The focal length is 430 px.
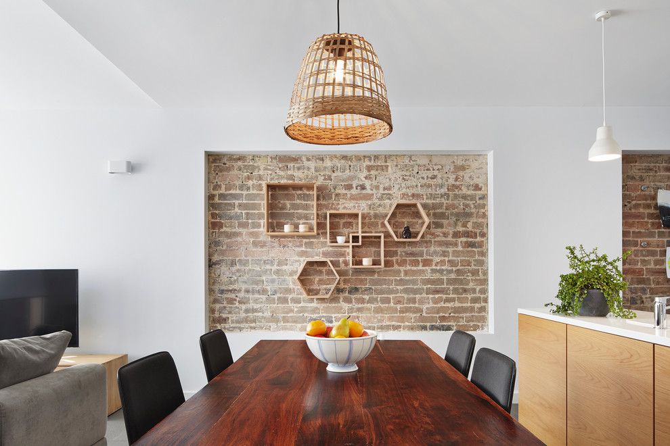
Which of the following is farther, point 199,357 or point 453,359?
point 199,357

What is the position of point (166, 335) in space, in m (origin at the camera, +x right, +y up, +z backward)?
(-1.50, -1.00, -3.85)

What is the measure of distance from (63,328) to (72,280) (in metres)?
0.40

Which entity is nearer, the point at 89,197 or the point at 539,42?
the point at 539,42

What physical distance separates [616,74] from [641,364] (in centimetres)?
237

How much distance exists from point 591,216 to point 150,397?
3840mm

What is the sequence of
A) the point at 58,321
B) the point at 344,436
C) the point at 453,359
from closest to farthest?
the point at 344,436 → the point at 453,359 → the point at 58,321

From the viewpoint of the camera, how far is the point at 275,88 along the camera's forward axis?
137 inches

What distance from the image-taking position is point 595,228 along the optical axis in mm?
3891

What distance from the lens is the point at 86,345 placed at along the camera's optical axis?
3859mm

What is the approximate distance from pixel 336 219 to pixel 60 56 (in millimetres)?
2473

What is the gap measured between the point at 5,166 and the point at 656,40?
16.9ft

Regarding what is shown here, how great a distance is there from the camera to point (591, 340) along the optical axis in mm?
2104

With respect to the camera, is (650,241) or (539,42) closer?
(539,42)

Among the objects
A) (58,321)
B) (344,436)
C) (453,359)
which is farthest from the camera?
(58,321)

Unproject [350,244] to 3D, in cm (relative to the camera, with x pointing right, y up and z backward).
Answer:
(14, -20, -393)

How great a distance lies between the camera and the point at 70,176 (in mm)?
3926

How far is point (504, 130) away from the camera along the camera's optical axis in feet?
12.9

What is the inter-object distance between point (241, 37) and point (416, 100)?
66.9 inches

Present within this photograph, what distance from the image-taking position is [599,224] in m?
3.89

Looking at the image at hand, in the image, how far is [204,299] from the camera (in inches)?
152

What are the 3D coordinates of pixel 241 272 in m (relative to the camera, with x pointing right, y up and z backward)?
(-0.86, -0.46, -4.02)

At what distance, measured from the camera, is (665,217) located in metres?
4.05
